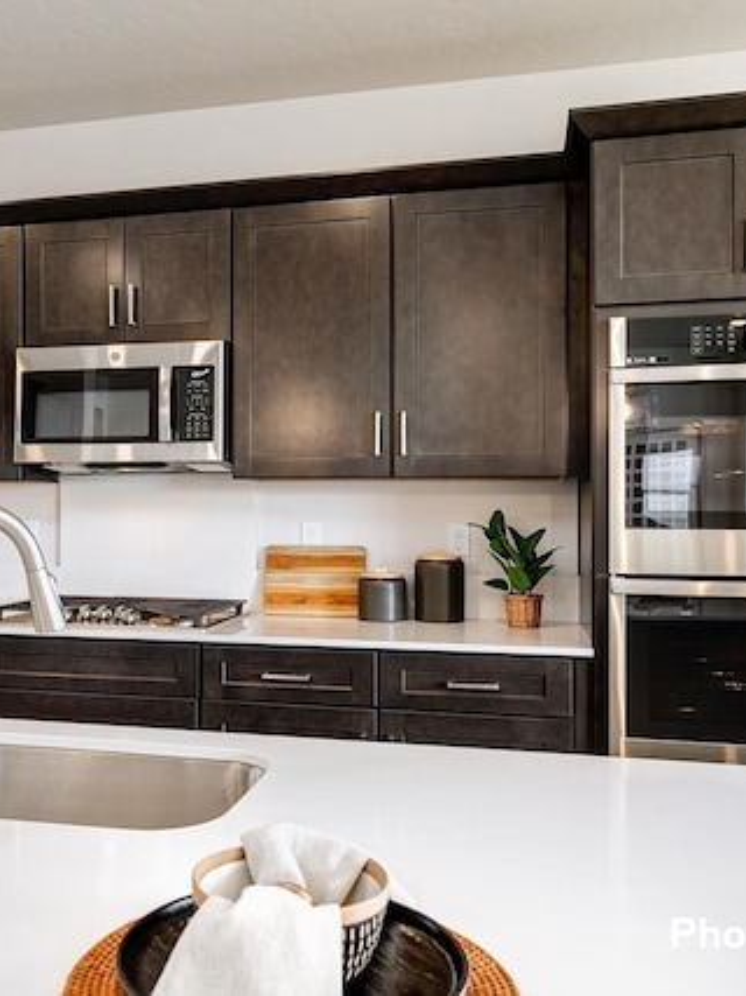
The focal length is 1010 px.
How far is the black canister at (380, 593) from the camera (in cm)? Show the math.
Opposite edges: (383, 569), (383, 623)
Actual size ≈ 17.9 cm
Size in pixels = 623 - 569 = 54 px
Distance from the camera = focal length · actual size / size in pixels = 1010 · 17.9 / 54 = 334.8 cm
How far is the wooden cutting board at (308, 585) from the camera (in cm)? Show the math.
Opposite edges: (262, 571), (366, 571)
Actual size ≈ 36.1 cm
Size in pixels = 366 - 262 = 104 px
Distance from the camera = focal length · actual size / size in pixels = 1010 · 36.1 / 104 = 350.6 cm
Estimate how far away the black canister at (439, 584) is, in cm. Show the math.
Opposite edges: (440, 553), (440, 623)
Actual size ≈ 23.1 cm
Size in pixels = 623 - 553 = 70 px
Distance from the camera = focal length · actual size / size in pixels = 1010 · 23.1 / 70 = 333.3 cm
